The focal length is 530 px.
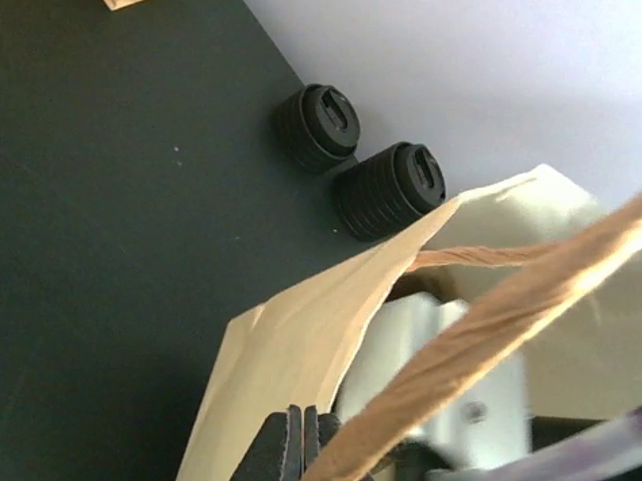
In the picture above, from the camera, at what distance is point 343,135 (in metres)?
0.566

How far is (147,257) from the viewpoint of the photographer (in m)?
0.414

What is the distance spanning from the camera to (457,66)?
0.612 m

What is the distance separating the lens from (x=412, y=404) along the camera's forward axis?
0.109m

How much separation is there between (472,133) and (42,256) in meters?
0.495

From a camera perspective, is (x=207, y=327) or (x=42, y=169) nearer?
(x=42, y=169)

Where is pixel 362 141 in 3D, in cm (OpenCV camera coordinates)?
(5.5, -13.2, 71.6)

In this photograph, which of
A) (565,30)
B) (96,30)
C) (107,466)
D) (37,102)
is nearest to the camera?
(107,466)

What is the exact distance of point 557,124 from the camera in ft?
1.985

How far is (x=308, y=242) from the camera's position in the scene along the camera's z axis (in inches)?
21.81

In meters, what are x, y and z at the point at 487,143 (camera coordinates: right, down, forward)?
(0.199, -0.116, 0.650)

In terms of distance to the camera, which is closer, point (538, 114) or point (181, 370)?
point (181, 370)

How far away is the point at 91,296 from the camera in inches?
14.62

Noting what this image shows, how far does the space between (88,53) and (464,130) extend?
426 mm

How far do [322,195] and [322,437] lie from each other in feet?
1.710

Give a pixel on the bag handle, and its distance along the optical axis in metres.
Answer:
(512,320), 0.109 metres

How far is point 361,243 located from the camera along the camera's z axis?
620 mm

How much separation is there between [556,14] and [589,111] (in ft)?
0.361
